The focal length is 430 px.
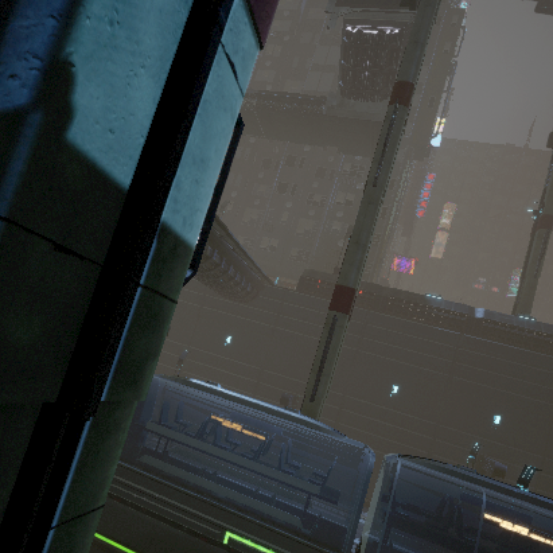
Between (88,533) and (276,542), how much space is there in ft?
31.4

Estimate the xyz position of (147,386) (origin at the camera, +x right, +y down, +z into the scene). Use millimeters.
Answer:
(-1116, 958, 3561)

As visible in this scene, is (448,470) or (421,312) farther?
(421,312)

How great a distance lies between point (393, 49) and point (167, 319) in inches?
1214

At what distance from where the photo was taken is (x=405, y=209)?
203 feet

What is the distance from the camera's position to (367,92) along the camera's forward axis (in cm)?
3105

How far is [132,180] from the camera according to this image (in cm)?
289

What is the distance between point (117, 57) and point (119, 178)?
648 millimetres

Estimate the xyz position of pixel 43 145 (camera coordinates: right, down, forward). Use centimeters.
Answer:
(-114, -62, 210)

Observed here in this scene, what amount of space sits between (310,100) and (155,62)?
35019mm

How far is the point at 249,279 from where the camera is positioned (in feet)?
93.7

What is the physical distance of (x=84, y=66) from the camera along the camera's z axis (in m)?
2.26

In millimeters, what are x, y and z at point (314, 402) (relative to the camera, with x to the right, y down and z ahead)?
(1431, 4968, 16409)

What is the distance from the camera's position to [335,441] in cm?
2796

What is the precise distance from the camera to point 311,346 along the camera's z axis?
30.0 meters

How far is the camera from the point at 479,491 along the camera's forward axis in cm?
2474

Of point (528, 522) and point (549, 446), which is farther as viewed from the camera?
point (549, 446)

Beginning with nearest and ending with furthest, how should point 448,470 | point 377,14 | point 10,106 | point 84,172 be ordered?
point 10,106 → point 84,172 → point 448,470 → point 377,14

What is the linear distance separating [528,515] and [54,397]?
47.2ft

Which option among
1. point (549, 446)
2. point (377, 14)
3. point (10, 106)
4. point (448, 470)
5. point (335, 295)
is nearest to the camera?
point (10, 106)

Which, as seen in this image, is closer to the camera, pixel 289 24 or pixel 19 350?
pixel 19 350

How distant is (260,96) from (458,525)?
33819mm

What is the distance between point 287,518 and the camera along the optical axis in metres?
11.4
